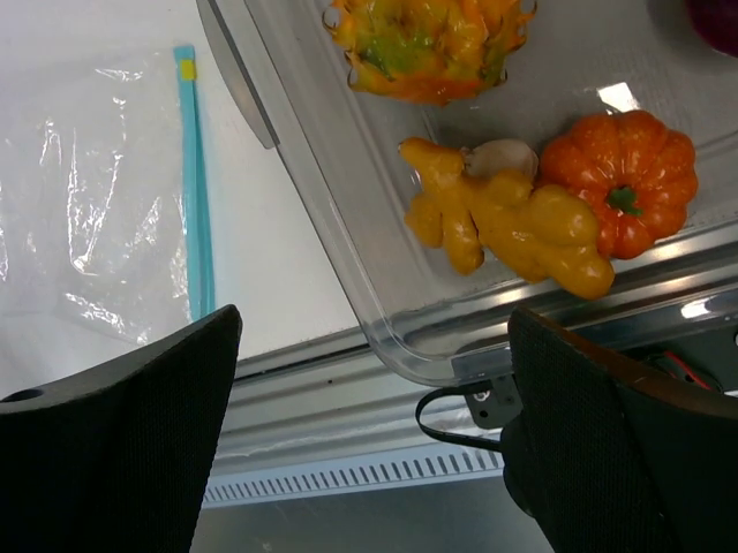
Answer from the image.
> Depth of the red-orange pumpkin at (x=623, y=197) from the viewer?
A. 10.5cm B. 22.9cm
B
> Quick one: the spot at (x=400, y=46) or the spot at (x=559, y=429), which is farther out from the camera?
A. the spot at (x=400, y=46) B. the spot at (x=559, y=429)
A
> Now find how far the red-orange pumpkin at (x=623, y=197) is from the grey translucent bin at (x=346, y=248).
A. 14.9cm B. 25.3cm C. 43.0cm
A
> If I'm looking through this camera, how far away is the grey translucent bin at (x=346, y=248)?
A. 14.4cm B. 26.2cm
B
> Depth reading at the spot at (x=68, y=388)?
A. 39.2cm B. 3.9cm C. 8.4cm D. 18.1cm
C
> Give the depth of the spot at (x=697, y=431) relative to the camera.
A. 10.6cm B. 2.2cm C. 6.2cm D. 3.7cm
C
